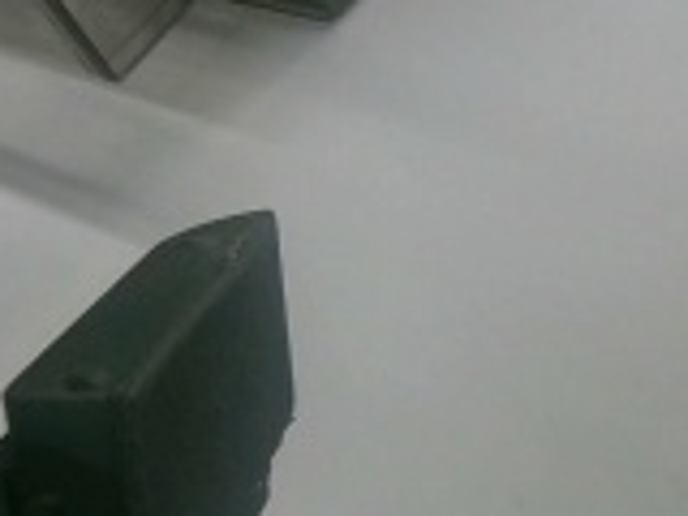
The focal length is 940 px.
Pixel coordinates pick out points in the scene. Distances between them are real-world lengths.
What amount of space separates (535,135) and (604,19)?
0.145ft

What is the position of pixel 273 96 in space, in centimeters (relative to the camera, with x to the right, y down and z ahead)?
(-1.7, -4.2, 25.3)

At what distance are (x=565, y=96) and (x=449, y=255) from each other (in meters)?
0.054

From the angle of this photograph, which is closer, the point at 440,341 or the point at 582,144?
the point at 440,341

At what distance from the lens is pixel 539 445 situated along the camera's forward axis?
17.0 centimetres

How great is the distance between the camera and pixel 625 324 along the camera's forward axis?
18.0 cm

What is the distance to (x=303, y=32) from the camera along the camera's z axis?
268 mm

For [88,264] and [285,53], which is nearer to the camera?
[88,264]

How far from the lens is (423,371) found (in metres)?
0.187

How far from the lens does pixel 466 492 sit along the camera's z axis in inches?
6.64

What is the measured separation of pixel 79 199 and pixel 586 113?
0.414ft

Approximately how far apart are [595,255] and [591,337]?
0.021m

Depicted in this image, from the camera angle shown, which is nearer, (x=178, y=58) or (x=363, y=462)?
(x=363, y=462)

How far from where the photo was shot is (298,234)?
8.67 inches

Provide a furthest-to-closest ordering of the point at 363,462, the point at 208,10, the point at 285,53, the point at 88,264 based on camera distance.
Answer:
the point at 208,10 > the point at 285,53 > the point at 88,264 > the point at 363,462

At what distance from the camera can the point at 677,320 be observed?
17.7 centimetres

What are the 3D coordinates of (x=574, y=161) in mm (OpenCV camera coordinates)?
(53, -22, 210)

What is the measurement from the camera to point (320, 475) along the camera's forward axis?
180 mm

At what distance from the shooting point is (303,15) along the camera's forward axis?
268mm

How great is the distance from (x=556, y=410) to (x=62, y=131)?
159 millimetres

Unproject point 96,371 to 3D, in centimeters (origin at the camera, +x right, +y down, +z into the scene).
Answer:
(-1.8, 0.8, 7.4)

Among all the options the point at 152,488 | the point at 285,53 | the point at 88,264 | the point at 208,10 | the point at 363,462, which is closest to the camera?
the point at 152,488
